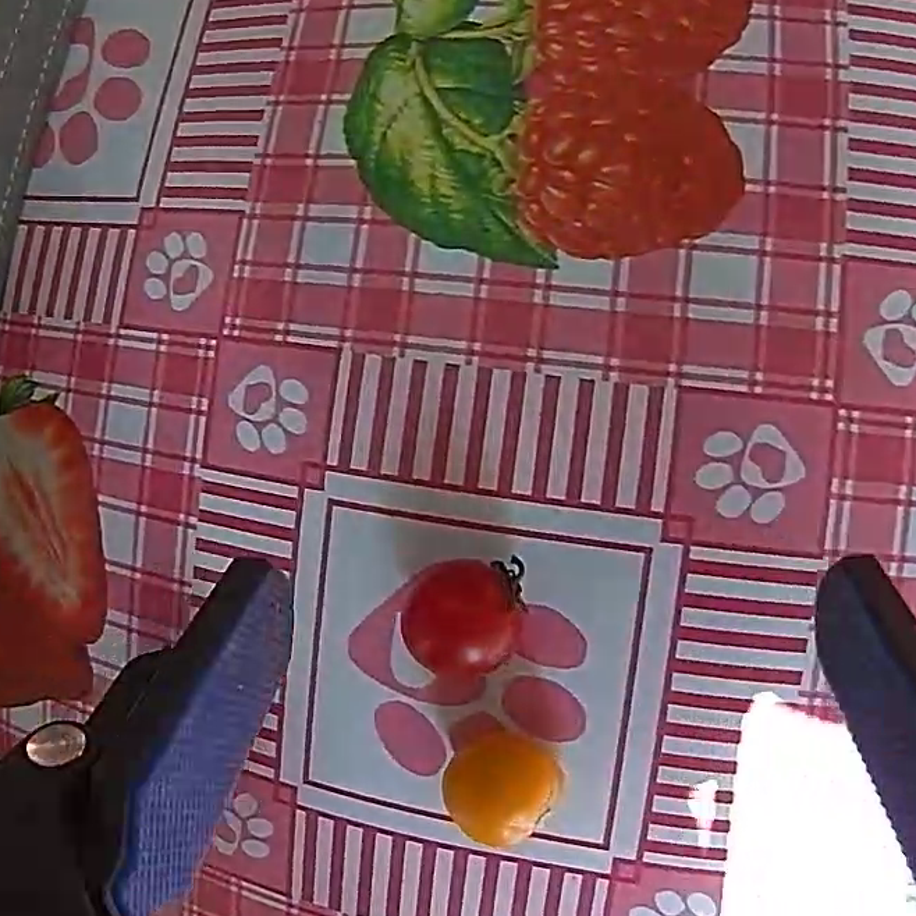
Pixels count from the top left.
Hey, can you tell me if the red cherry tomato seen at (460, 614) is narrower than 0.4in?
Options: Yes | No
No

How do I get the yellow tomato seen at (499, 784) to the location of the red cherry tomato seen at (460, 614)? Answer in camera directions: left/right, up/down, forward/back.
Options: left by 0.3in, then down by 1.2in, then forward by 0.2in | left by 0.3in, then up by 1.2in, then forward by 0.2in
left by 0.3in, then up by 1.2in, then forward by 0.2in

